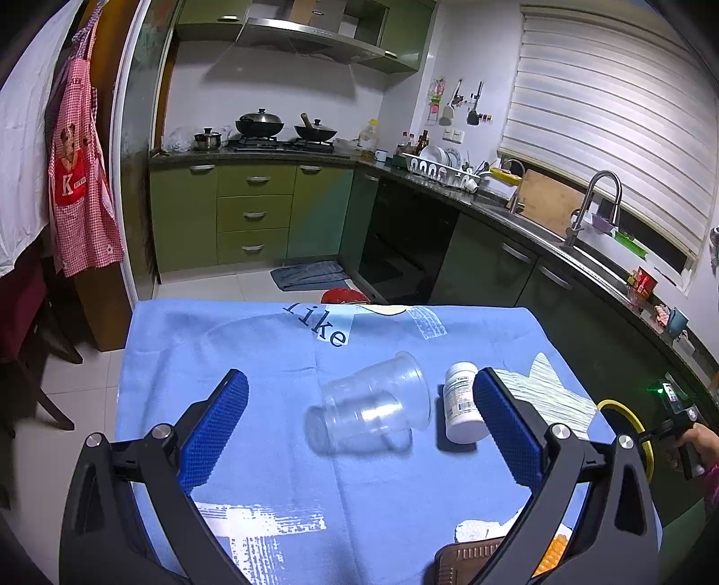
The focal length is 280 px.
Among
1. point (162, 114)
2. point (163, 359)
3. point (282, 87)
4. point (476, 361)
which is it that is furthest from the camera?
point (282, 87)

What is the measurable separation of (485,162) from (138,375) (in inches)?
72.06

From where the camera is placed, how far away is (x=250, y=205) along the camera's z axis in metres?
1.49

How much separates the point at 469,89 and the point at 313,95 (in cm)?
115.5

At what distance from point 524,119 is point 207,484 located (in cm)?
199.2

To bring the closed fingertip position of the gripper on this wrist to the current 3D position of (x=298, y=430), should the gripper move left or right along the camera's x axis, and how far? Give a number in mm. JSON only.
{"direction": "left", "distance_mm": 54}

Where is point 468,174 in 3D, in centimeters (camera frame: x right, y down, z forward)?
(64.6, -71.4, 140.8)

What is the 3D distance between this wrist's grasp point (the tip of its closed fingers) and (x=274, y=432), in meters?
0.15

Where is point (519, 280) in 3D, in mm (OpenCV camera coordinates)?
(608, -62, 911)

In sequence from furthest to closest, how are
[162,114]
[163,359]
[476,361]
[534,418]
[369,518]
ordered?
[162,114], [476,361], [163,359], [369,518], [534,418]

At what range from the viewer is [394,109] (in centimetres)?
189.1

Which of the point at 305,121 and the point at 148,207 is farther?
the point at 305,121

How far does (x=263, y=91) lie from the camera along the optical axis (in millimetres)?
1495

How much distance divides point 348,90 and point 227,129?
1021mm

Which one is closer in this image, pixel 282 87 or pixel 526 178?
pixel 526 178

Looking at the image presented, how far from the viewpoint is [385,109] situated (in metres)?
1.97

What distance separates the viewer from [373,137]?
2.12 meters

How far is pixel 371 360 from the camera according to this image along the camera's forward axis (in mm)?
324

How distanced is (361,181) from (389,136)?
699mm

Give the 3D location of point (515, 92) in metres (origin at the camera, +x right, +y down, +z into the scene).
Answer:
(1.009, -1.301, 1.183)

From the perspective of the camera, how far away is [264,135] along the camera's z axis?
1485 mm

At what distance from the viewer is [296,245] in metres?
1.82

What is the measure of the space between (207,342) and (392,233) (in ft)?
4.41

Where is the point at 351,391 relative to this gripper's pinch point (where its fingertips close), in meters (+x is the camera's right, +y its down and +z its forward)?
(-0.005, 0.050, 0.109)

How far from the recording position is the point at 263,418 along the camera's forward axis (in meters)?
0.23

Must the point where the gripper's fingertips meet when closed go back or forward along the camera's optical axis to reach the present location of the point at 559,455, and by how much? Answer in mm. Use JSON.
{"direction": "back", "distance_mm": 79}
